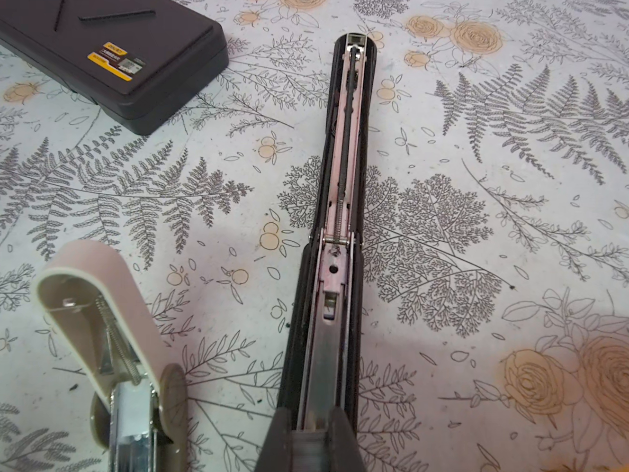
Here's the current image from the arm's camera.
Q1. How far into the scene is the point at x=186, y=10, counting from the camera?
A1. 22 centimeters

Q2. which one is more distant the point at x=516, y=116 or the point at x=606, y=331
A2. the point at x=516, y=116

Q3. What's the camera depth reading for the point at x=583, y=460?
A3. 13 centimeters

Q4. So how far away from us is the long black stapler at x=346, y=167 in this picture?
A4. 16 centimeters

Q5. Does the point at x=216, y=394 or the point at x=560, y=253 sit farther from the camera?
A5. the point at x=560, y=253

